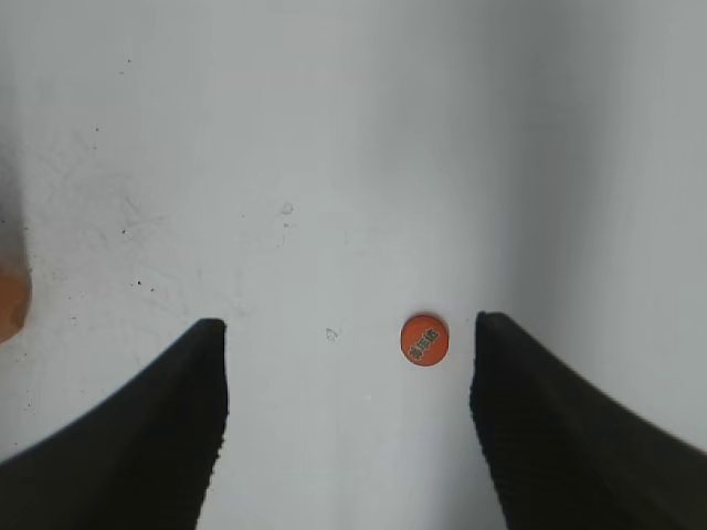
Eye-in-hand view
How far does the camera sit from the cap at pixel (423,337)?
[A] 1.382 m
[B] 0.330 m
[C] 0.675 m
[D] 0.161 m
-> [B]
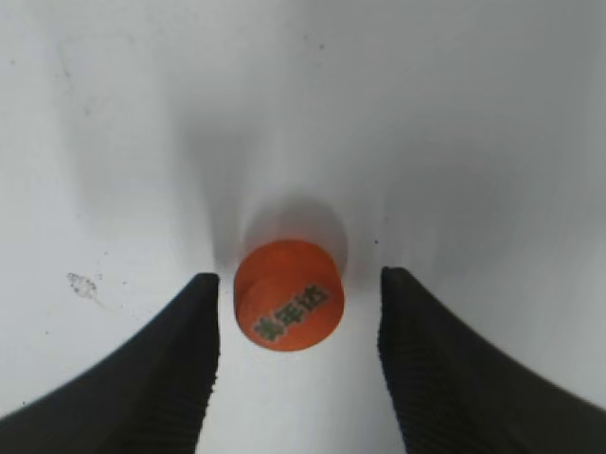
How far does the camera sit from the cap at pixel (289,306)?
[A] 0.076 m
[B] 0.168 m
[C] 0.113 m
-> [C]
